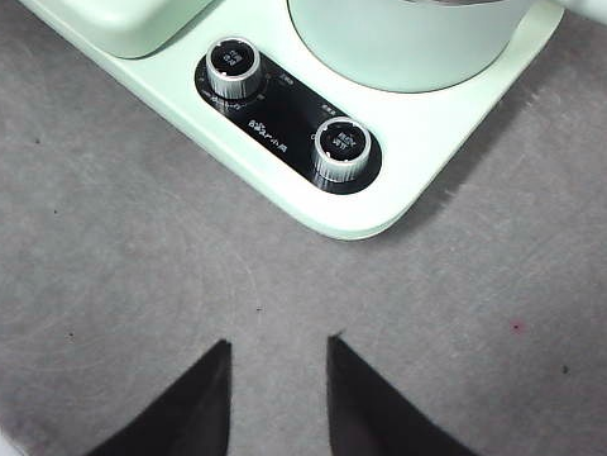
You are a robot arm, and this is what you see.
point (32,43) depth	42.9 cm
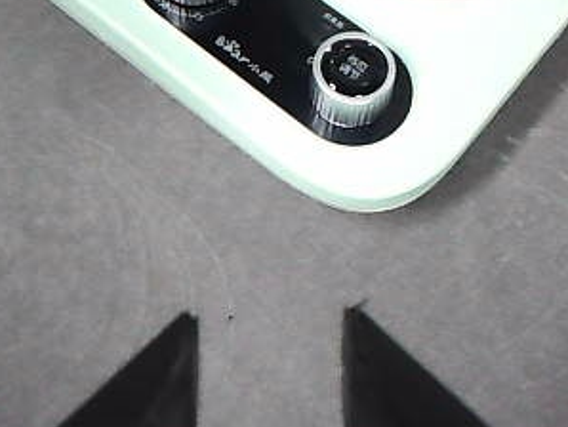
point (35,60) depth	41.0 cm
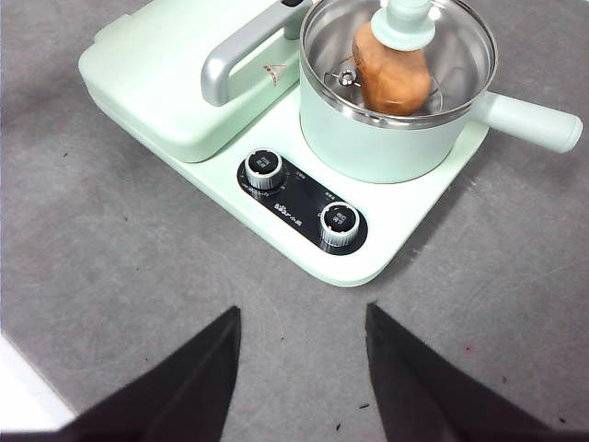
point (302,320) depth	37.8 cm
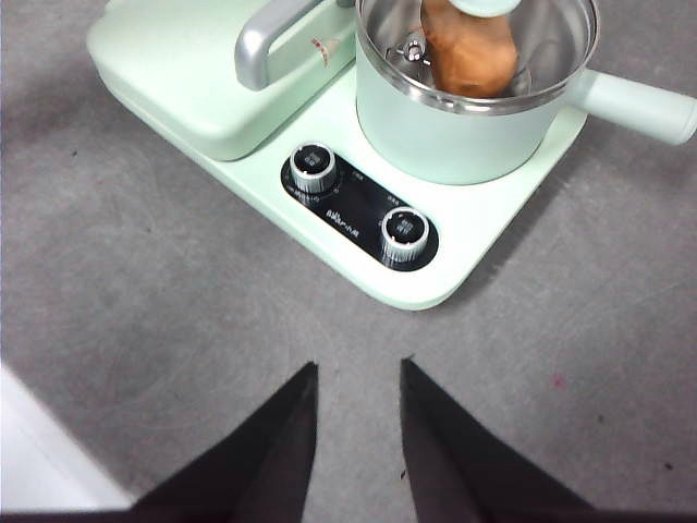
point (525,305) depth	39.2 cm
